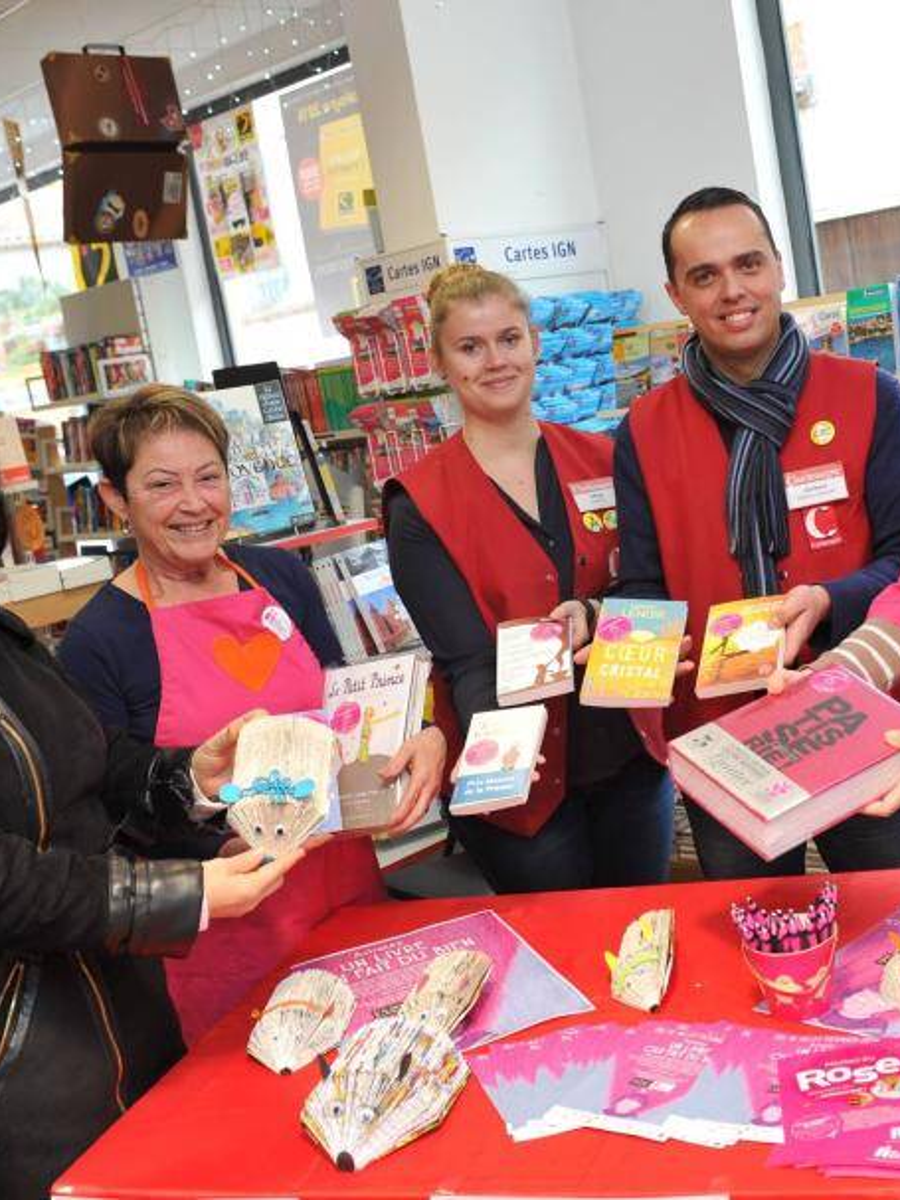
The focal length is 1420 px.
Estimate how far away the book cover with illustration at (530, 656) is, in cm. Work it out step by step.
Edge pixels: (535, 619), (535, 702)
Actual size ≈ 13.7 cm
Size in pixels = 702 - 619 = 83 px
Depth = focal length · actual size / size in pixels = 1420 · 13.7 / 83 = 234.4 cm
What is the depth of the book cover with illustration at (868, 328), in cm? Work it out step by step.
Edge pixels: (886, 283), (889, 373)
Actual size ≈ 29.1 cm
Size in pixels = √((889 - 886)² + (373 - 283)²) = 90 px
Depth = focal length · actual size / size in pixels = 1420 · 29.1 / 90 = 459.1 cm
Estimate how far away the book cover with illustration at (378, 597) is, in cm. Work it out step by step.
Edge pixels: (352, 547), (390, 652)
Actual size ≈ 35.1 cm
Size in pixels = √((390 - 352)² + (652 - 547)²) = 112 px
Depth = focal length · actual size / size in pixels = 1420 · 35.1 / 112 = 445.0 cm
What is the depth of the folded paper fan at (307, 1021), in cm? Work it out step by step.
Edge pixels: (333, 972), (272, 1072)
Actual size ≈ 15.1 cm
Size in pixels = √((333 - 272)² + (1072 - 972)²) = 117 px
Depth = focal length · actual size / size in pixels = 1420 · 15.1 / 117 = 183.3 cm
